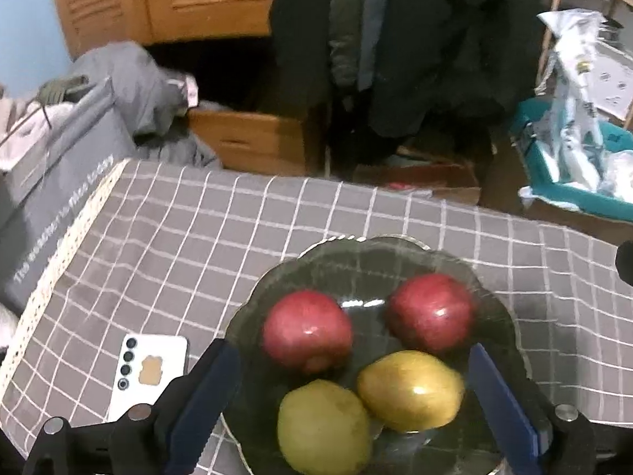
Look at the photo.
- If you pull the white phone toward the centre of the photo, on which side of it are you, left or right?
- Right.
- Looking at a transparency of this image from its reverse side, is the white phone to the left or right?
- Right.
